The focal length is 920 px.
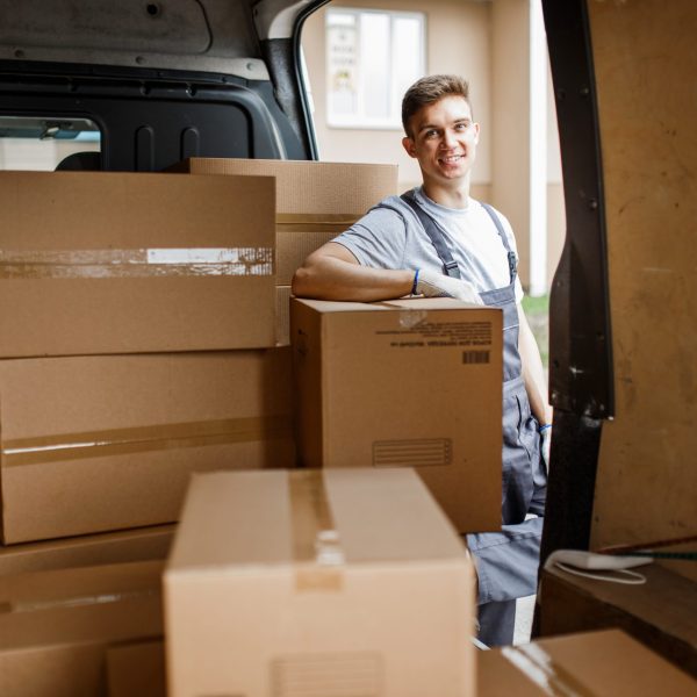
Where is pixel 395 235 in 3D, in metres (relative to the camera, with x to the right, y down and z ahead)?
(0.12, -0.30, 2.43)

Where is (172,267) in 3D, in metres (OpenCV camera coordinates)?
(-0.33, -0.15, 1.75)

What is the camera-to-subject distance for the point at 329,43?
41.1 ft

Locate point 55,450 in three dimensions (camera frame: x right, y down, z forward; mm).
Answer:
(-551, 191, 1735)

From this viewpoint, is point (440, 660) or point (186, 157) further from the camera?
point (186, 157)

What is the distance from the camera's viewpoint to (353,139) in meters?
12.5

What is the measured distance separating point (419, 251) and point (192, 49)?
880mm

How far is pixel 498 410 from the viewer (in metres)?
1.65

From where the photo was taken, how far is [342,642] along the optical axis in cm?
94

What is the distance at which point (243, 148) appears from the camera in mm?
2680

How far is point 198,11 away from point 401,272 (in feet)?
3.55

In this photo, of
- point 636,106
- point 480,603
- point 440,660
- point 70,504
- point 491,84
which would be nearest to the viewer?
point 440,660

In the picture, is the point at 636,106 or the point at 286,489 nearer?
the point at 286,489

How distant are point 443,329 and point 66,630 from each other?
78cm

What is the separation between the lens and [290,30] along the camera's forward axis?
8.95ft

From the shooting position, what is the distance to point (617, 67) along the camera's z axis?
4.84ft

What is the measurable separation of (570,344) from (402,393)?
1.01 ft

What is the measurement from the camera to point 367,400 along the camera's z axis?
1590 millimetres

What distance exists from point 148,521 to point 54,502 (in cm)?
19

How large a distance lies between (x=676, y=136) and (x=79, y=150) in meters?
1.70

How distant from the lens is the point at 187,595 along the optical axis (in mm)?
911

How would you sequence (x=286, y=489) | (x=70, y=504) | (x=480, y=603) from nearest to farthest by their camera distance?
(x=286, y=489) → (x=70, y=504) → (x=480, y=603)
